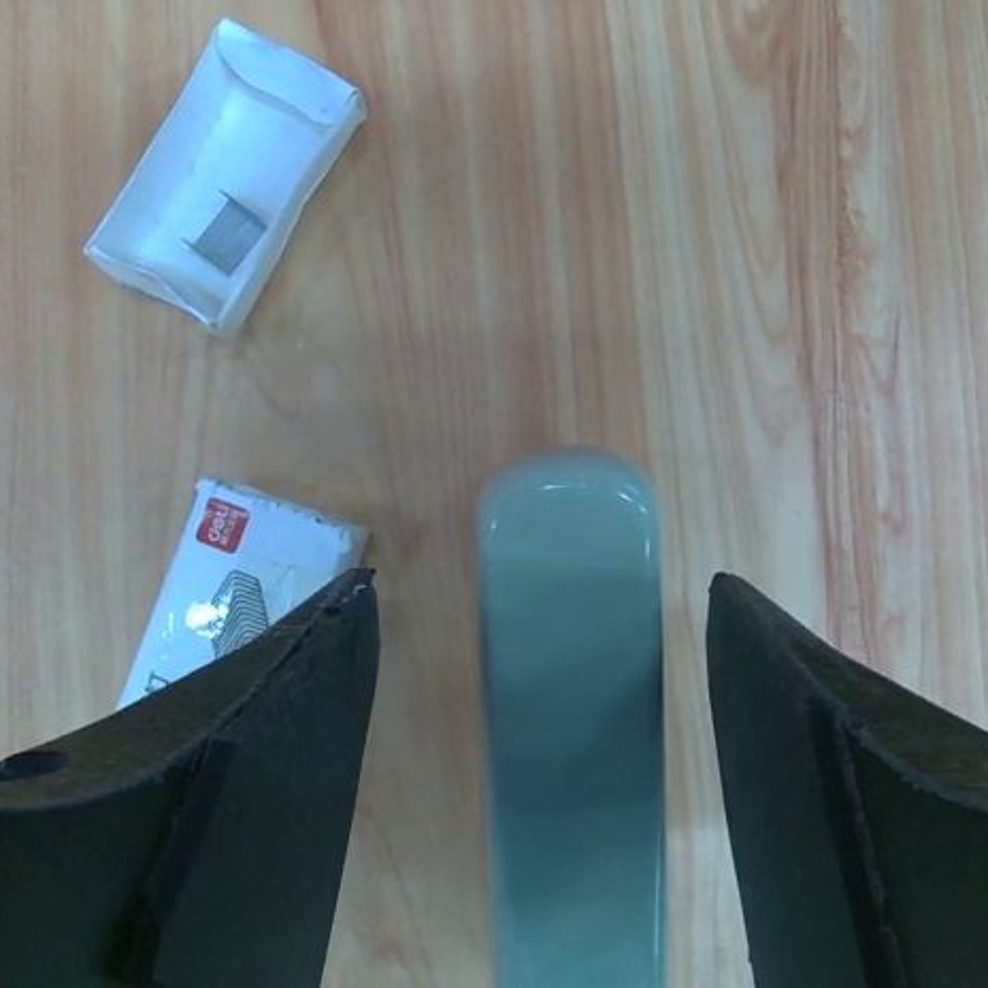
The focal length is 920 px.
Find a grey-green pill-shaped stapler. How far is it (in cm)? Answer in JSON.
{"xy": [571, 688], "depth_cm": 13.5}
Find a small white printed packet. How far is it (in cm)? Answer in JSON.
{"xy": [241, 588], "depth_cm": 16.4}
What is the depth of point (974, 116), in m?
0.19
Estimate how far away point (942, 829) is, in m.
0.06
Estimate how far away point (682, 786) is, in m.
0.18
